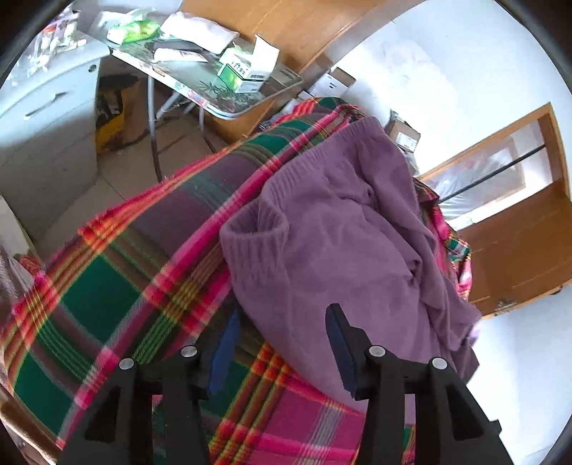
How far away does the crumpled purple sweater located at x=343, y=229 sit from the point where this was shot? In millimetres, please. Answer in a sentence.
The crumpled purple sweater located at x=343, y=229 sits 186 mm from the camera.
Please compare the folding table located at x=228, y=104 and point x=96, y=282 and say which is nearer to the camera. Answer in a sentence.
Between the folding table located at x=228, y=104 and point x=96, y=282, the one that comes first in depth is point x=96, y=282.
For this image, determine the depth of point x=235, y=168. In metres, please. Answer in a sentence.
Relative to the camera, point x=235, y=168 sits at a depth of 0.165 m.
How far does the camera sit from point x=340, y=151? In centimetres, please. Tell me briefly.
The distance from the camera to point x=340, y=151 is 22.7 cm.
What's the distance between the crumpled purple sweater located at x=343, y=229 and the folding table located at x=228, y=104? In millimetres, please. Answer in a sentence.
The segment joining the crumpled purple sweater located at x=343, y=229 and the folding table located at x=228, y=104 has a length of 387 mm.
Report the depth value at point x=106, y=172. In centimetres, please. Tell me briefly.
Point x=106, y=172 is at a depth of 62.7 cm.
